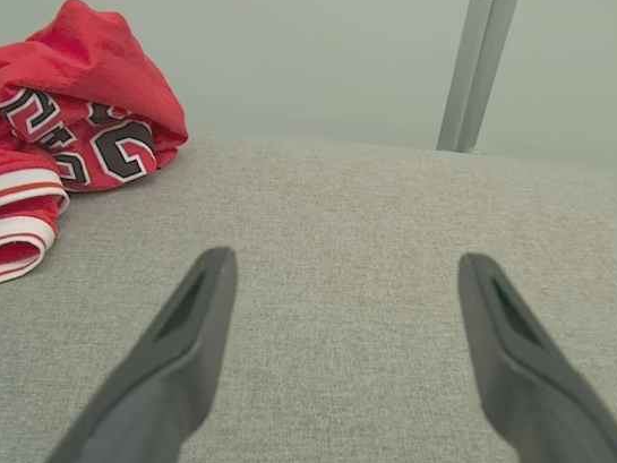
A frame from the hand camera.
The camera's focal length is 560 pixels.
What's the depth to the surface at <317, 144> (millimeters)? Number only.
484
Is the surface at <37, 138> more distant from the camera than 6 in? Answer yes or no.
Yes
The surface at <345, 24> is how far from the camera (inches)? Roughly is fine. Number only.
28
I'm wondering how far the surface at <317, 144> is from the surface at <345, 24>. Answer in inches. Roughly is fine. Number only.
12
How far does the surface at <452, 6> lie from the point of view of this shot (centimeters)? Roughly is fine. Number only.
72
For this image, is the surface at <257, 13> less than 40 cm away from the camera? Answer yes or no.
No
